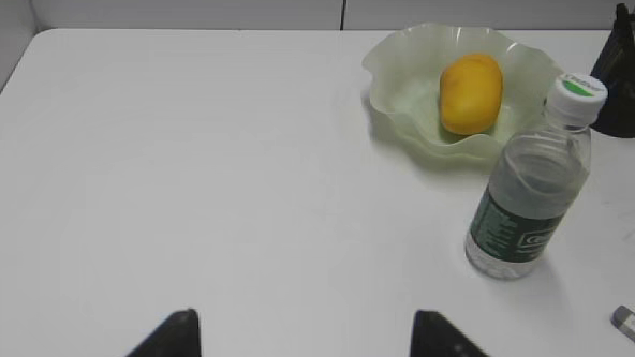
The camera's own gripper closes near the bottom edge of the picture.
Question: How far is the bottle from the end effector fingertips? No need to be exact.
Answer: Around 29 cm.

